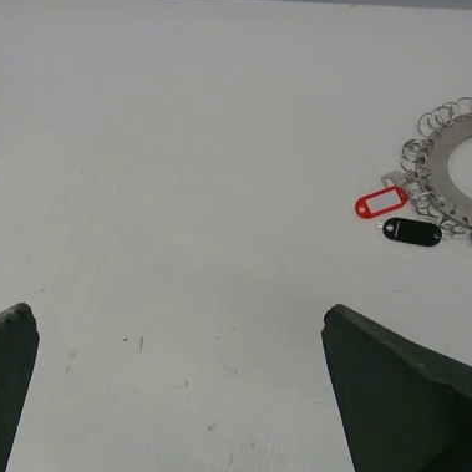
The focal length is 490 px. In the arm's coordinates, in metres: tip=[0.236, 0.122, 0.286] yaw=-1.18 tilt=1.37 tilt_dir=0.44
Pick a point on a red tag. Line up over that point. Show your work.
Red tag: pixel (377, 203)
Spot straight below the gripper: (262, 434)
Error right in the image ~ 0.122 m
Error up in the image ~ 0.199 m
Image right, in the arm's axes = (cos(yaw), sin(yaw)) = (cos(-1.18), sin(-1.18)) = (0.381, -0.925)
Image up, in the arm's axes = (-sin(yaw), cos(yaw)) = (0.925, 0.381)
Move = error right * image right + error up * image up = 0.122 * (0.381, -0.925) + 0.199 * (0.925, 0.381) = (0.231, -0.037) m
Target = tip + move = (0.236, 0.122) + (0.231, -0.037) = (0.467, 0.085) m
Distance to move = sqrt(0.231**2 + (-0.037)**2) = 0.234 m
Lined up before moving (within 0.02 m)? 0.234 >= 0.02, so no
